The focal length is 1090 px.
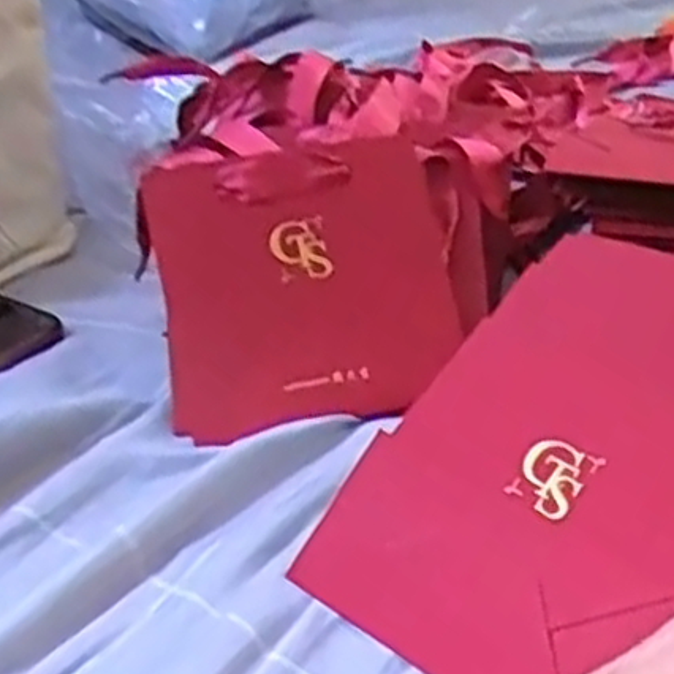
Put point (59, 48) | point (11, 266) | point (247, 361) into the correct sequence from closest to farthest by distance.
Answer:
1. point (247, 361)
2. point (11, 266)
3. point (59, 48)

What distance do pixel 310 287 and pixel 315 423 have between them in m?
0.07

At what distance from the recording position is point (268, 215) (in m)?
0.55

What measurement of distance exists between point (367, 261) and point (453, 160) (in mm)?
90

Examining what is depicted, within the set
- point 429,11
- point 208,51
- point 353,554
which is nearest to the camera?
point 353,554

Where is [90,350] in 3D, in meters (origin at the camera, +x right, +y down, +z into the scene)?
(-0.130, 0.007, 0.583)

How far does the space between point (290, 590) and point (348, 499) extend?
4.2 cm

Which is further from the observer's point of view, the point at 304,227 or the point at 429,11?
the point at 429,11

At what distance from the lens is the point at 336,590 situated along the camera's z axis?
1.363 ft

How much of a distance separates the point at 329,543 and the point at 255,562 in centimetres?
3.4

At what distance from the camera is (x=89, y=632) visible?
0.41 meters

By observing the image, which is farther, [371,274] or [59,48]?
[59,48]

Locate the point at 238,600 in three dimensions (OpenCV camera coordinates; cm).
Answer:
(-3.9, 10.3, 42.4)

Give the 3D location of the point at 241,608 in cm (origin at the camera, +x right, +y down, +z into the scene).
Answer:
(-3.7, 10.5, 42.0)

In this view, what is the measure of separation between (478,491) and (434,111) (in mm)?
292

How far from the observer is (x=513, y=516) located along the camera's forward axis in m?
0.41

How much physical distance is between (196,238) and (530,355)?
0.583 feet

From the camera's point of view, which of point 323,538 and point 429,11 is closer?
point 323,538

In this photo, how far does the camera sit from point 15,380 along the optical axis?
54.0 centimetres

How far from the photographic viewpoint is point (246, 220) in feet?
1.78

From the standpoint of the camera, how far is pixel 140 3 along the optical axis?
957 millimetres

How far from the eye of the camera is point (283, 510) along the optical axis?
460 millimetres

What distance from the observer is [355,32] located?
3.449ft
